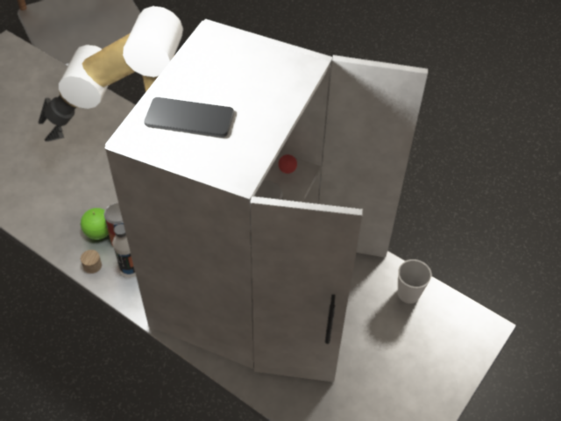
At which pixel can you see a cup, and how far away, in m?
(413, 277), 1.893 m

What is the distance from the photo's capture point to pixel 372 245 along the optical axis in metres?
1.932

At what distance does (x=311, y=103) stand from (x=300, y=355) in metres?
0.545

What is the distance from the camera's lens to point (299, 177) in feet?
5.595

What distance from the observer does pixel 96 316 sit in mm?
2716

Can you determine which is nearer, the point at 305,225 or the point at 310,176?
the point at 305,225

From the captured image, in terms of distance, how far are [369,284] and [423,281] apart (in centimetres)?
13.6

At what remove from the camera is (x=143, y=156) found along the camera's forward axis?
4.343ft

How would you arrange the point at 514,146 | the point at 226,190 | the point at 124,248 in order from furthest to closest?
the point at 514,146
the point at 124,248
the point at 226,190

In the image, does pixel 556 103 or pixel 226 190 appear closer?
pixel 226 190

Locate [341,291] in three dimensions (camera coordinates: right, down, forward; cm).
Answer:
(11.5, 15.3, 144.3)

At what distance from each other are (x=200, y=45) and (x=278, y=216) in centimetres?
43.2

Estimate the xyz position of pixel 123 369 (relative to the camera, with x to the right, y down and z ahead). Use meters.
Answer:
(-0.534, 0.540, 2.591)

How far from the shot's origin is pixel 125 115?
226.3 centimetres

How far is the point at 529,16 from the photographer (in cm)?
380.3

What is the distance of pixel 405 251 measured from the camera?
2.913 metres

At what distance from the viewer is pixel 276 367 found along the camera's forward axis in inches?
67.96

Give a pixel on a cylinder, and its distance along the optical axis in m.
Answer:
(91, 261), 1.895 m

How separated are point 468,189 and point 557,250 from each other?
16.58 inches
